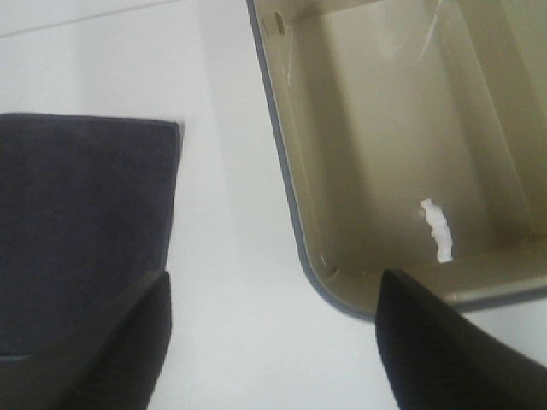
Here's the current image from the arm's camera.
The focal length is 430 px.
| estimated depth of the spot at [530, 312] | 43.1 cm |
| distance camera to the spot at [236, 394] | 43.5 cm |
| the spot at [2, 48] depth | 55.4 cm |
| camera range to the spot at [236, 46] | 53.1 cm |
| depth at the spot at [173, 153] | 50.0 cm |
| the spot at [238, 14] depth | 54.1 cm |
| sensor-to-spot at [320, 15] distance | 53.2 cm |
